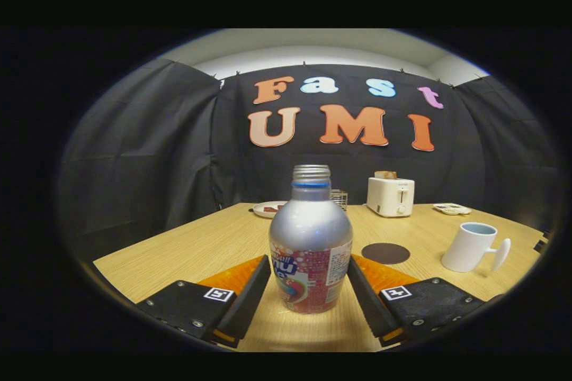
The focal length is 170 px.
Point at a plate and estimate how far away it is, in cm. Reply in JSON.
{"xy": [261, 211], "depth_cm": 56.1}
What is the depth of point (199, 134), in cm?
80.1
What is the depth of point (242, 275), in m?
0.112
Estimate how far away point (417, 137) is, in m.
0.704
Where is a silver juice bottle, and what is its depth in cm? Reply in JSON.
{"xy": [310, 249], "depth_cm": 11.5}
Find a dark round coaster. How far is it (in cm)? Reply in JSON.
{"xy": [385, 253], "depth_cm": 28.8}
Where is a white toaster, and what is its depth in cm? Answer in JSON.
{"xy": [390, 196], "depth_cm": 50.0}
